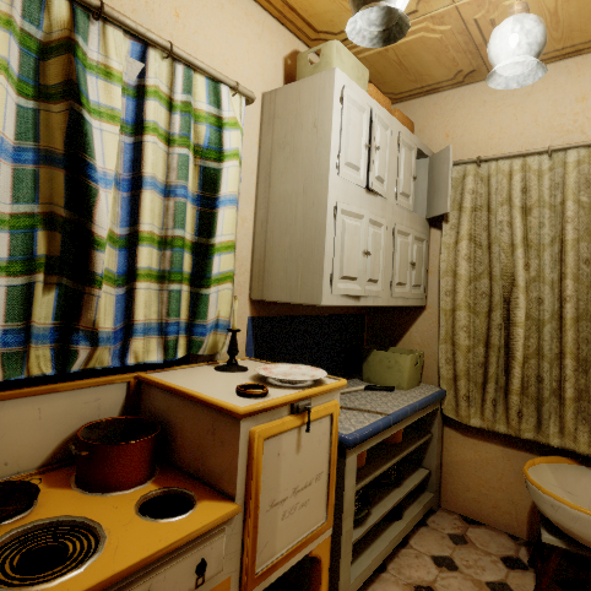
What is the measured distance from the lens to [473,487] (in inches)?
104

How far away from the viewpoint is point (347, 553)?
5.86 ft

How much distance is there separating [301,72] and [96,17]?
3.57 ft

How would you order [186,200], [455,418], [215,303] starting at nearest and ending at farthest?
[186,200] → [215,303] → [455,418]

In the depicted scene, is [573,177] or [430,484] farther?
[430,484]

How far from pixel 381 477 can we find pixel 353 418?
77cm

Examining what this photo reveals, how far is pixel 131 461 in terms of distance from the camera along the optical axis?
127cm

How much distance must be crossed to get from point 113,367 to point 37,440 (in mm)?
354

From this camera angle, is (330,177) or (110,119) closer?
(110,119)

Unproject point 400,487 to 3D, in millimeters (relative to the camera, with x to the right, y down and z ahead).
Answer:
(625, 1139, 2425)

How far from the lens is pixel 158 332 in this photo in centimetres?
161

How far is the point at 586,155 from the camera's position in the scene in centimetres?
218

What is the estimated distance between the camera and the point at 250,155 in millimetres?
2032

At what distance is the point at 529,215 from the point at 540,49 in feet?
3.81

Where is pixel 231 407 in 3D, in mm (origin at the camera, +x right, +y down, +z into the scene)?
(-196, 337, 1214)

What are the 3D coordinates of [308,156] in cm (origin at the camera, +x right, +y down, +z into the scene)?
(6, -68, 187)

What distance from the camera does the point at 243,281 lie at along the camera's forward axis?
2.05 metres

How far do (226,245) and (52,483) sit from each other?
3.50 ft

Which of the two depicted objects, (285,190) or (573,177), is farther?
(573,177)

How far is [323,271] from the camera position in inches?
71.0

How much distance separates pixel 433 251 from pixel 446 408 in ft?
3.53

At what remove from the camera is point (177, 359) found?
1.82 metres

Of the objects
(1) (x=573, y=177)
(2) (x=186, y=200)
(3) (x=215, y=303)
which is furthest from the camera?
(1) (x=573, y=177)
